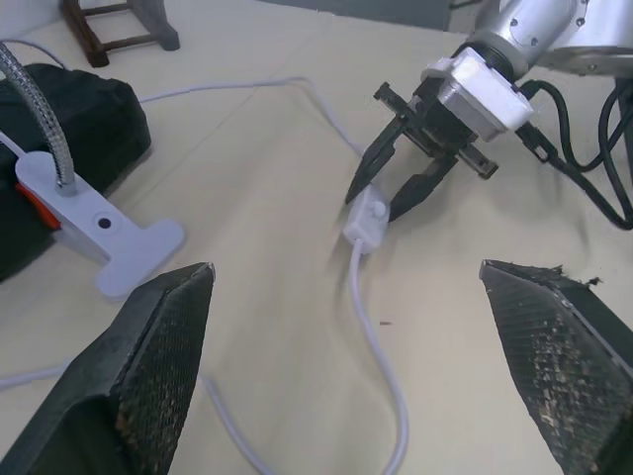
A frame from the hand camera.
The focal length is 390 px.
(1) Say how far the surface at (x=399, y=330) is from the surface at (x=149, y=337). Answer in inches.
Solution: 7.9 in.
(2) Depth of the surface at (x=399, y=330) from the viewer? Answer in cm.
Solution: 24.5 cm.
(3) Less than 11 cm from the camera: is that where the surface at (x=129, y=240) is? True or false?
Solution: False.
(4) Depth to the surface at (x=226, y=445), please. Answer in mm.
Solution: 201 mm.
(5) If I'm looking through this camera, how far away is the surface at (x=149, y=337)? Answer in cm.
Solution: 6.5 cm.
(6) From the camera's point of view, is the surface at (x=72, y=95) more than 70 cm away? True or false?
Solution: False.
